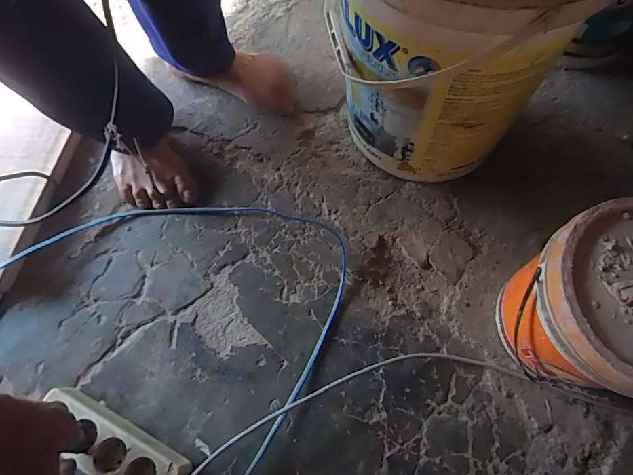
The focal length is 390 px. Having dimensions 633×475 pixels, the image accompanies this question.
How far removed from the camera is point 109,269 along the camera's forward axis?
61.5 centimetres

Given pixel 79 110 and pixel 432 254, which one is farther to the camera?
pixel 432 254

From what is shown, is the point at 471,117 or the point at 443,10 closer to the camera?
the point at 443,10

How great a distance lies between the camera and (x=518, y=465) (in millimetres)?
471

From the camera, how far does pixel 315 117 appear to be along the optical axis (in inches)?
27.31

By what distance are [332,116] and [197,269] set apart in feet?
1.136

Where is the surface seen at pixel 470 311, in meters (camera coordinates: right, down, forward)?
(0.225, 0.106, 0.541)

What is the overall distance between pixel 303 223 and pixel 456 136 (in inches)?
10.31

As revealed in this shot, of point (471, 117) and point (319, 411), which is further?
point (319, 411)

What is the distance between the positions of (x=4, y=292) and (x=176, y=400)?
1.004ft

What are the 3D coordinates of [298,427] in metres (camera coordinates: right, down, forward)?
(-0.021, 0.246, 0.504)

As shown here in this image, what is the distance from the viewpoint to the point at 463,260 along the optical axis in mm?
566

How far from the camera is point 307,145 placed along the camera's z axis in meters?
0.675

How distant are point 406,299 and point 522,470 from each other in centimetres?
26.2

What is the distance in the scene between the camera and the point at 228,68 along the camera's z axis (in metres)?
0.663

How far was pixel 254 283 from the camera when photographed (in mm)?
587

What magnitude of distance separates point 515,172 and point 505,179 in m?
0.028

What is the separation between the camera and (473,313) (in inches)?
21.28

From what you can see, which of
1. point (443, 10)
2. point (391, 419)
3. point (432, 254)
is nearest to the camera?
point (443, 10)

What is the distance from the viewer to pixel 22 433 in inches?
14.68

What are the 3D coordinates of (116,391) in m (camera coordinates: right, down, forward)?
(-0.264, 0.205, 0.543)

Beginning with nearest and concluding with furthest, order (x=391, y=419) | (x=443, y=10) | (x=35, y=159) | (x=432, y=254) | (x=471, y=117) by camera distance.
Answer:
1. (x=443, y=10)
2. (x=471, y=117)
3. (x=391, y=419)
4. (x=432, y=254)
5. (x=35, y=159)

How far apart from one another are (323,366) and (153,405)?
0.229 metres
